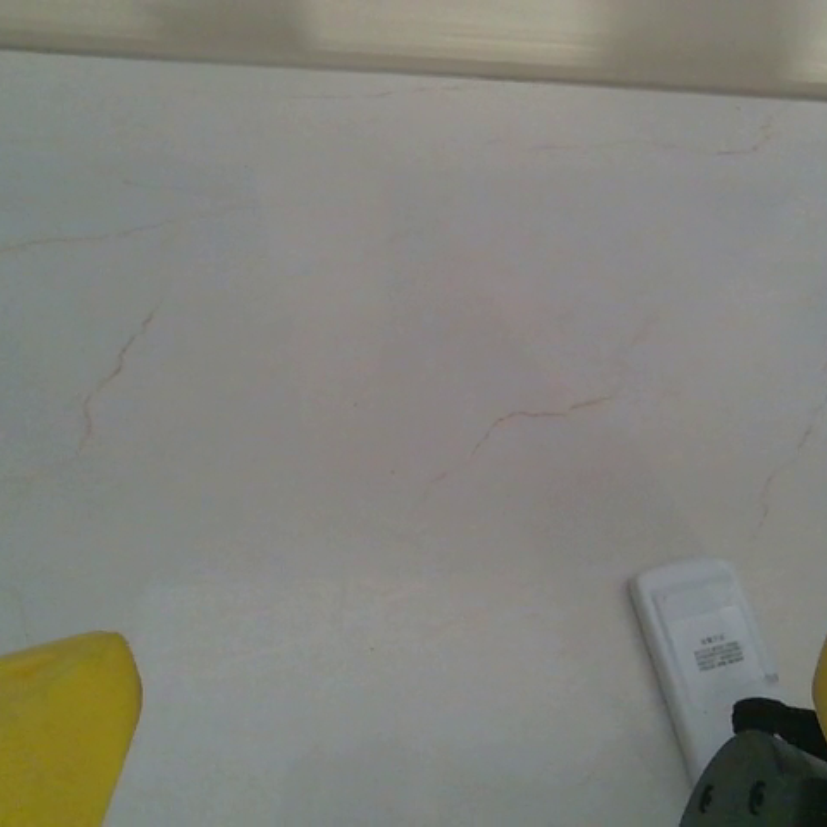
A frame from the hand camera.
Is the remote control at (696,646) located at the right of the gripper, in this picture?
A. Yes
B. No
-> A
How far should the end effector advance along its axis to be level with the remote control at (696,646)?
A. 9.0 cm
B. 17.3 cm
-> B
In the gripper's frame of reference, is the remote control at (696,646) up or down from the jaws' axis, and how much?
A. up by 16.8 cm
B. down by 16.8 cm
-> B
